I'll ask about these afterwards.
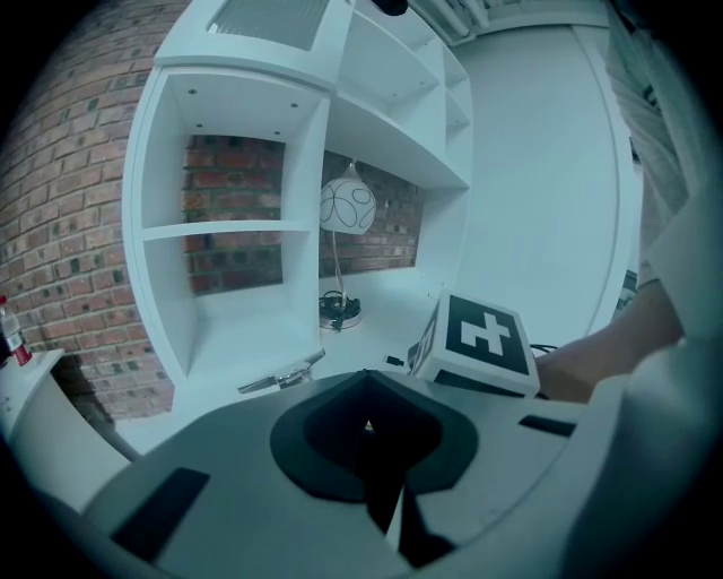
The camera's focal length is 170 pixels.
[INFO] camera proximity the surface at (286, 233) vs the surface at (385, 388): The surface at (385, 388)
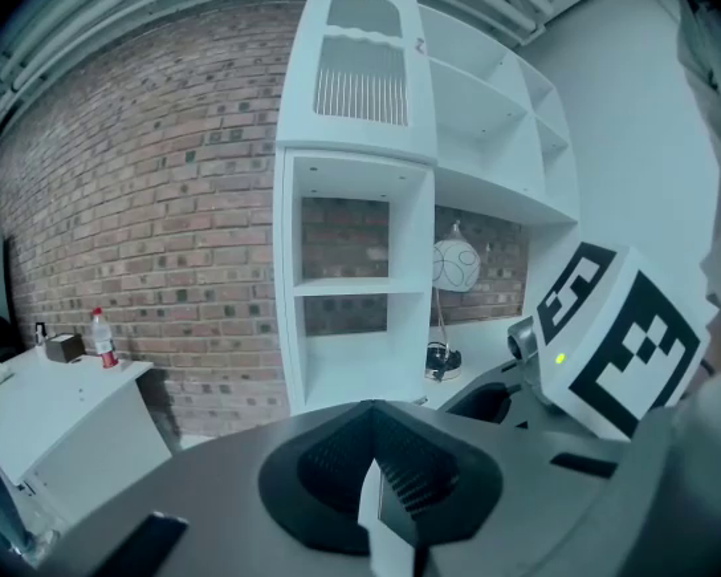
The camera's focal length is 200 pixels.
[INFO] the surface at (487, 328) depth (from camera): 72.7 cm
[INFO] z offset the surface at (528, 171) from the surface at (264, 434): 41.0 cm
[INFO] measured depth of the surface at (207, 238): 55.0 cm
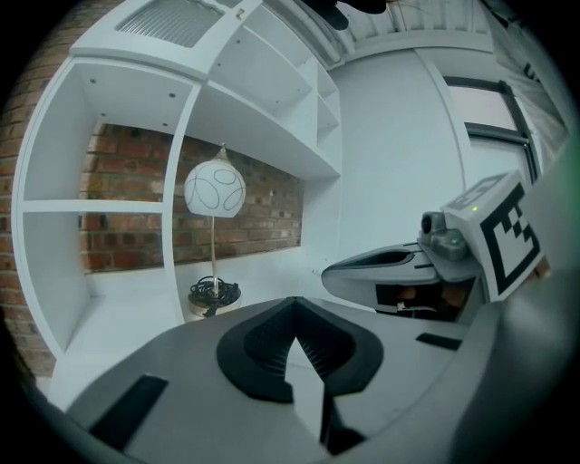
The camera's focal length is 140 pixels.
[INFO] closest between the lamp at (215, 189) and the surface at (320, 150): The lamp at (215, 189)
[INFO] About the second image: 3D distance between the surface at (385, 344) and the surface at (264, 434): 58.9 cm
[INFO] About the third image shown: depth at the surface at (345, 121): 65.2 cm
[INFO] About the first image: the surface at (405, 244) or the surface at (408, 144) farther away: The surface at (405, 244)
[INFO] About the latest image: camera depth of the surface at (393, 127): 50.8 cm
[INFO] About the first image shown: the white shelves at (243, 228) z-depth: 20.8 cm
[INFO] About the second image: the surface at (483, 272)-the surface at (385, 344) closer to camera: The surface at (385, 344)
